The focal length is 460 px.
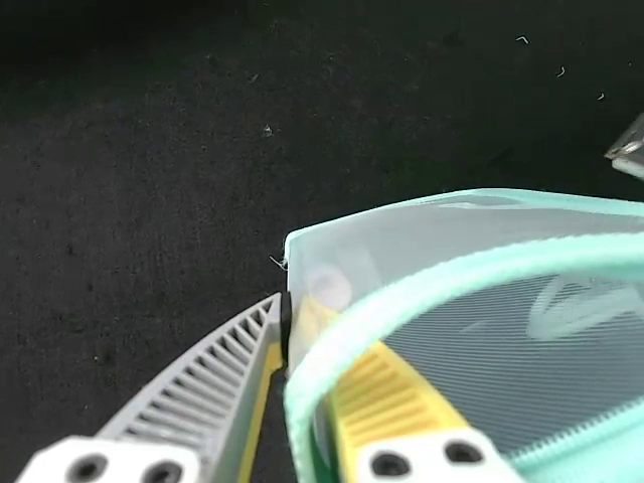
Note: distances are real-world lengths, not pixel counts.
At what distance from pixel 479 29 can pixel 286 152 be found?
0.136 meters

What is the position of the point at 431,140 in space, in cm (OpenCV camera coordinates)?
(6.9, -5.5, 26.3)

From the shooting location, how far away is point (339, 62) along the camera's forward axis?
0.901ft

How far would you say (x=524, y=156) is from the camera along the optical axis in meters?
0.257

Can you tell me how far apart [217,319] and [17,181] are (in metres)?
0.149

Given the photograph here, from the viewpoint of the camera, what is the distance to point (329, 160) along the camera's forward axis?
26.5 cm

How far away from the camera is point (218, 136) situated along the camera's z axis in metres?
0.272

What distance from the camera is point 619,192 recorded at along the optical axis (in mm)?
251

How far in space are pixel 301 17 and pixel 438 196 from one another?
13.9 cm

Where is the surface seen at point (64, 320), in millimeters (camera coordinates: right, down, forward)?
(-138, 47, 258)

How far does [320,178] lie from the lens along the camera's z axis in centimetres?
26.3

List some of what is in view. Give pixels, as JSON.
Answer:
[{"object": "pouch", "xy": [483, 303]}]

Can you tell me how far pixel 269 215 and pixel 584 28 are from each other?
215 millimetres

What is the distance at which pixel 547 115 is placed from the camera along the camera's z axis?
0.856ft

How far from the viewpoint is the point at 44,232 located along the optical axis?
268mm
